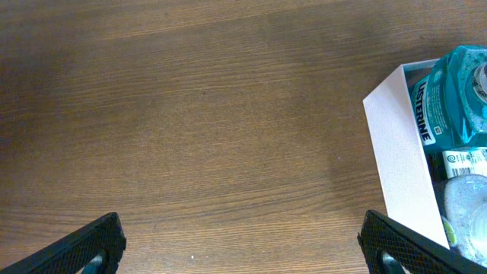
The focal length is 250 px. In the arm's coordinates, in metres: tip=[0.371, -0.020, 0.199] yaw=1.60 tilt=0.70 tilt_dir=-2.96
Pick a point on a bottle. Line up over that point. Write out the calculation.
Bottle: at (449, 94)
Where the gripper would land: (265, 205)
Gap right in the picture ≈ 0.142 m
Gap up in the picture ≈ 0.084 m
Picture right, in the arm's axes = (cos(yaw), sin(yaw)) = (cos(1.60), sin(1.60)) = (-0.029, 1.000)
Picture up, in the arm's axes = (-sin(yaw), cos(yaw)) = (-1.000, -0.029)
Move = gap right · picture right + gap up · picture up = 0.142 · (-0.029, 1.000) + 0.084 · (-1.000, -0.029) = (-0.088, 0.140) m
New position = tip + move = (0.371, -0.020) + (-0.088, 0.140) = (0.283, 0.120) m
Length of the move = √((-0.088)² + 0.140²) = 0.165 m
Lined up already (within 0.02 m)? 0.165 ≥ 0.02, so no
